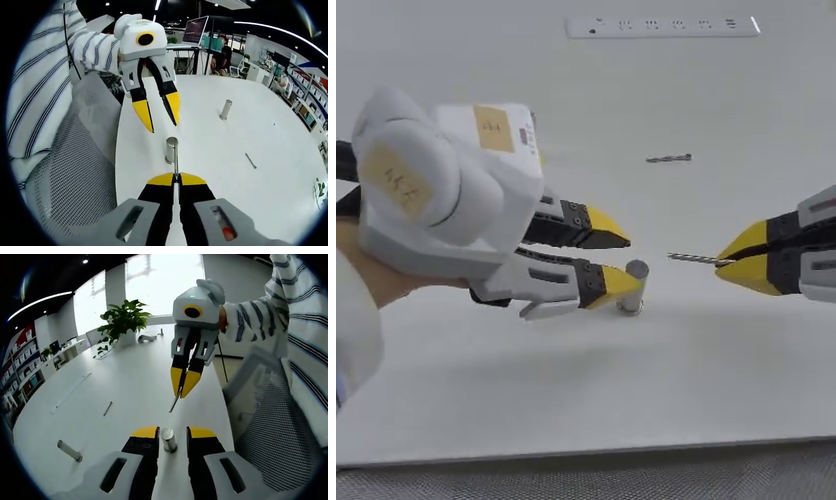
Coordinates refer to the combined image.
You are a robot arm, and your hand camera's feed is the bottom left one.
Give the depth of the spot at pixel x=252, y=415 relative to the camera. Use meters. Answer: Roughly 0.187 m from the viewpoint.
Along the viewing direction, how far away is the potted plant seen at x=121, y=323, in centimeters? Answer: That's 68.8 cm.
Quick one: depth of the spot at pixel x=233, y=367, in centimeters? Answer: 178.2 cm or so.
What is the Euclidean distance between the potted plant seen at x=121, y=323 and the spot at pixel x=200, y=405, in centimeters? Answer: Around 73.5 cm, point to point.
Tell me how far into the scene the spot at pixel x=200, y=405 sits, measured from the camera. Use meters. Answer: 0.258 m.
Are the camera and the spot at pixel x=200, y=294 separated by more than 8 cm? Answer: Yes.
